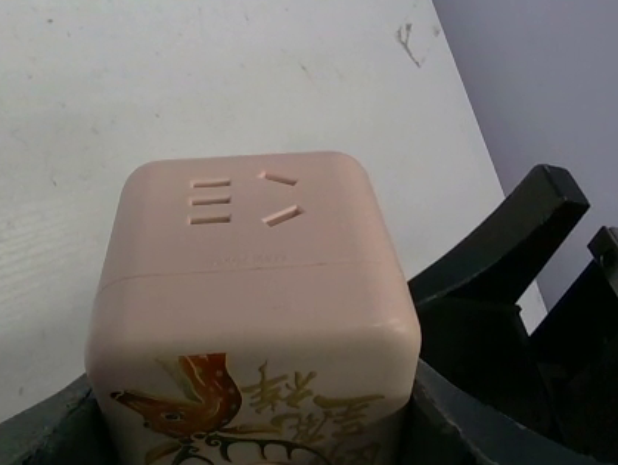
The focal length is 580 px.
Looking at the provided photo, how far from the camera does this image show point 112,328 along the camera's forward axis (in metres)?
0.091

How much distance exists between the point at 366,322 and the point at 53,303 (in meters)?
0.229

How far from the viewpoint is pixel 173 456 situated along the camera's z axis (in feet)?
0.339

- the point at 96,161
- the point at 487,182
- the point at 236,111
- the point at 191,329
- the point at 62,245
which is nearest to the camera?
the point at 191,329

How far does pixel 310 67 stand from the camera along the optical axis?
46.6 cm

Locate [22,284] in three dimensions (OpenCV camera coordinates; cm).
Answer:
(-13.6, 2.5, 26.9)

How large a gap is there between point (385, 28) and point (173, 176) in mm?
491

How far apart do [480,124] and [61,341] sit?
1.917 feet

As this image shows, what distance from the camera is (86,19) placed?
33.0 centimetres

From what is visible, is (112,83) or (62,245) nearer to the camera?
(62,245)

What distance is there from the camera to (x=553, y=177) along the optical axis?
171mm

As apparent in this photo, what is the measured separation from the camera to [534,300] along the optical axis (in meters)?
0.690

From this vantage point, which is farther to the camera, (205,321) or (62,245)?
(62,245)

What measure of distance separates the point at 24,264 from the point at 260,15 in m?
0.264

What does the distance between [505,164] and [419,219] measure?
0.244m

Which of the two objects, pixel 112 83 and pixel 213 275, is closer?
pixel 213 275

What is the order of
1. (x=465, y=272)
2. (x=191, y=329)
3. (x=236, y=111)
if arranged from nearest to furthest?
(x=191, y=329) < (x=465, y=272) < (x=236, y=111)

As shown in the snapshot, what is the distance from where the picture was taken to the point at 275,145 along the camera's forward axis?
0.416 m

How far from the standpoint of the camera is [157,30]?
14.35 inches

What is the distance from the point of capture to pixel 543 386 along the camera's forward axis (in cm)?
17.4

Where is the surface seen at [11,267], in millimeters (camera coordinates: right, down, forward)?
(-141, 17, 268)

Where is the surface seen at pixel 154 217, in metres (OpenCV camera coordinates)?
(-0.030, -0.003, 0.112)

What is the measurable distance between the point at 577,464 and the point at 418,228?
1.493ft
